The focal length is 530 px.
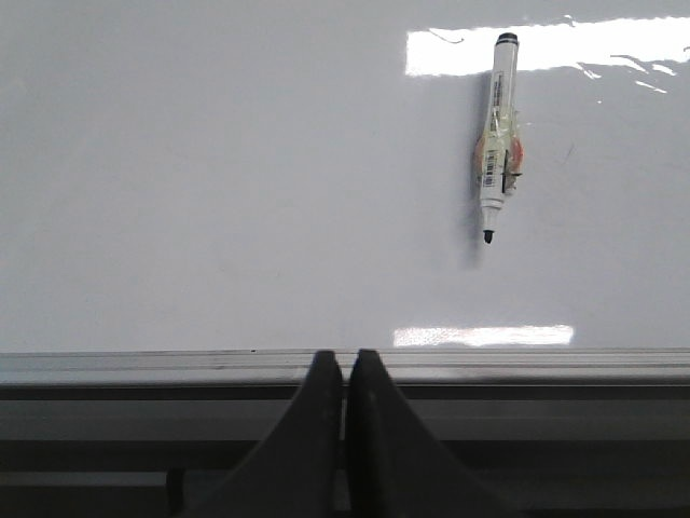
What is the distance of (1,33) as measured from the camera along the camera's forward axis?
37.4 cm

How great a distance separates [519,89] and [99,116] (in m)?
0.282

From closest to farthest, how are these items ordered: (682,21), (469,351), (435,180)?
(469,351), (435,180), (682,21)

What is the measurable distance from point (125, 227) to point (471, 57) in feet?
0.838

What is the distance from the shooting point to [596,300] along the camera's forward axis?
0.326 metres

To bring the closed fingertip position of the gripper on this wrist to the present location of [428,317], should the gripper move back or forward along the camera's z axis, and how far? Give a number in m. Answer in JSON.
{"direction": "forward", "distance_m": 0.208}

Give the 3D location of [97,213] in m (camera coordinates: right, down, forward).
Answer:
(-0.159, -0.016, 0.343)

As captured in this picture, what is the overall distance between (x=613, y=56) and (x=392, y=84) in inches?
5.94

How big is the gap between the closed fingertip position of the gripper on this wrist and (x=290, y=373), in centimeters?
20.6

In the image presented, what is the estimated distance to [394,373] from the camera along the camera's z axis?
31.3 cm

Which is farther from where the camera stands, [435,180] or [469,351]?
[435,180]

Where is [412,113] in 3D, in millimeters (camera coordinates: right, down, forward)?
(45, -83, 356)

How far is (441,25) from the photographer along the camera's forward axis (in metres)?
0.371

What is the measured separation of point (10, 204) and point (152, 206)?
0.092 metres

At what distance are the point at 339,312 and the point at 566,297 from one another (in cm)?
13.9

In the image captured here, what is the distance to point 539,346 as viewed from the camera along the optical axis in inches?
12.59

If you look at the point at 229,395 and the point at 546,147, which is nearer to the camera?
the point at 229,395

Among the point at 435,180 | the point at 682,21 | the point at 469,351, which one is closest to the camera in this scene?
the point at 469,351

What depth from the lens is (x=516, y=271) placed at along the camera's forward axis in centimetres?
33.0

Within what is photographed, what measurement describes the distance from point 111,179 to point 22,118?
7.8cm

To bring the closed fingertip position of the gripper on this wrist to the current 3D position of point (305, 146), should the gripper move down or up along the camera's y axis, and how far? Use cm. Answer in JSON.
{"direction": "up", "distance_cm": 9.3}

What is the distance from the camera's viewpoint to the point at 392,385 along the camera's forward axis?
9.4cm

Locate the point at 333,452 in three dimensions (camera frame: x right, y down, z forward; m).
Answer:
(-0.002, 0.031, 0.077)

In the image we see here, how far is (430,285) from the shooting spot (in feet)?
1.079

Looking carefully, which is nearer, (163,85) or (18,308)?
(18,308)

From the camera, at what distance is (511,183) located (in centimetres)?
33.8

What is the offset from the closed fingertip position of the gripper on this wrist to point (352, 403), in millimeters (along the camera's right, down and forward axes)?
(2, -3, -18)
